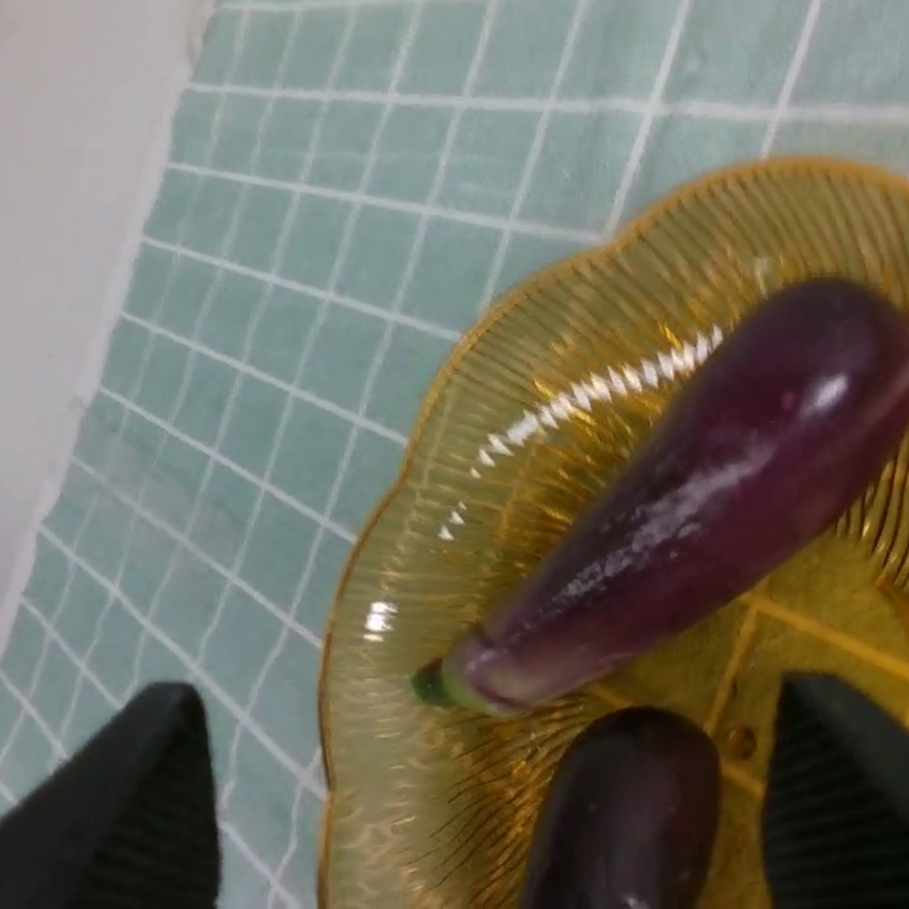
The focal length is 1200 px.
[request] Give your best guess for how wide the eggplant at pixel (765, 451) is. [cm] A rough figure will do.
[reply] The width across the eggplant at pixel (765, 451) works out to 4 cm.
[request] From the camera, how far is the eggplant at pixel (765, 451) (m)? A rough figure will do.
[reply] From the lens, the eggplant at pixel (765, 451) is about 0.25 m away.
